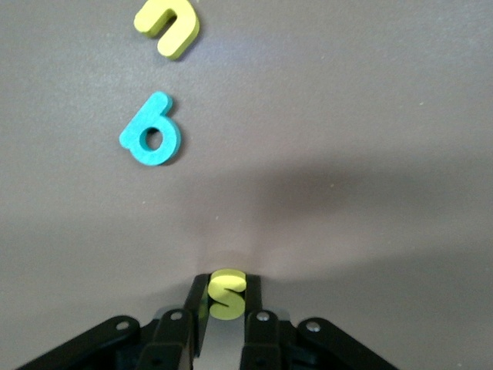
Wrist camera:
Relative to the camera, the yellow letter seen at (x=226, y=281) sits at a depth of 14.9cm.
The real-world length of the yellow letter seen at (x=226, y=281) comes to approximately 2.6cm.
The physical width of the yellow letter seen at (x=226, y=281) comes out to 1.5cm.
